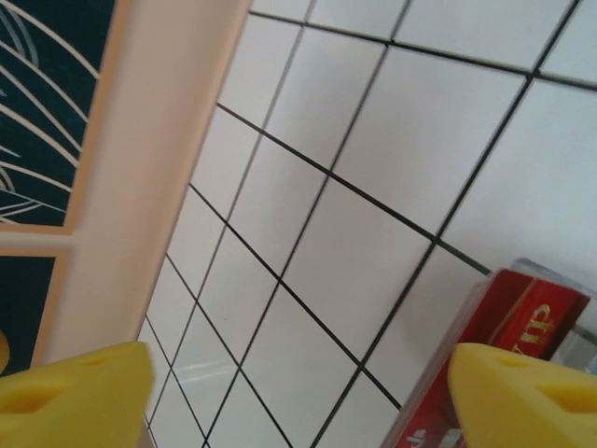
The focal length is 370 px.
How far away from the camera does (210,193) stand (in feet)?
1.34

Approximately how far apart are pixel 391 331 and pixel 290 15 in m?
0.28

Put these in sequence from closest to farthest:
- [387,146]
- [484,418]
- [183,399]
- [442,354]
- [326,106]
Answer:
[484,418]
[442,354]
[387,146]
[326,106]
[183,399]

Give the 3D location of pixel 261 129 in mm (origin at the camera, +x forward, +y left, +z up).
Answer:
(351, 33, 92)

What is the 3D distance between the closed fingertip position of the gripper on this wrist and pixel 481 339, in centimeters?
7.5

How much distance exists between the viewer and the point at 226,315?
0.37 metres

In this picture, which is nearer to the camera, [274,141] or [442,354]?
[442,354]

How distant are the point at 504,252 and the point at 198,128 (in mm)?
356

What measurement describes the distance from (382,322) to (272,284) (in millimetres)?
112

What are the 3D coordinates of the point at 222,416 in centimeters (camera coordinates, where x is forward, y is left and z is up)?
(35.8, 7.2, -18.6)

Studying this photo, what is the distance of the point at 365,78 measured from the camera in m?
0.27

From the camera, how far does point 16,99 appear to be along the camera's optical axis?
13.49 inches

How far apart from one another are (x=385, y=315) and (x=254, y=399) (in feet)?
0.53

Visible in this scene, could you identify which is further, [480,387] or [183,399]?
[183,399]

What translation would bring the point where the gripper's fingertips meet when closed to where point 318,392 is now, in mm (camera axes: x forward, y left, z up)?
(179, -15, -89)

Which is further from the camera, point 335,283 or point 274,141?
point 274,141

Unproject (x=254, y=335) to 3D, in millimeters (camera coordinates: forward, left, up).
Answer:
(334, 39, -99)

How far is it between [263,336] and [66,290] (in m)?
0.30

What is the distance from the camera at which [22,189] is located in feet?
1.25

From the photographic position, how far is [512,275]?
0.12 m

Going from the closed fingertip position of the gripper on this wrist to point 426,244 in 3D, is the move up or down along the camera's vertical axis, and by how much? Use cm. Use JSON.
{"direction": "up", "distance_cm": 2.3}

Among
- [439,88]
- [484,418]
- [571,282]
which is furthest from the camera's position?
[439,88]

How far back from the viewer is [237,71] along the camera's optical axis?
15.37 inches

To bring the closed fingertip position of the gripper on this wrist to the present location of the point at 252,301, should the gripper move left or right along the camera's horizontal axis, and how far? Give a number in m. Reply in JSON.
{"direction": "left", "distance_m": 0.042}

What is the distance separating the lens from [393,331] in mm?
233

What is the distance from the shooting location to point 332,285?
27.2 centimetres

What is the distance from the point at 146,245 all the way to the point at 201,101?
8.03 inches
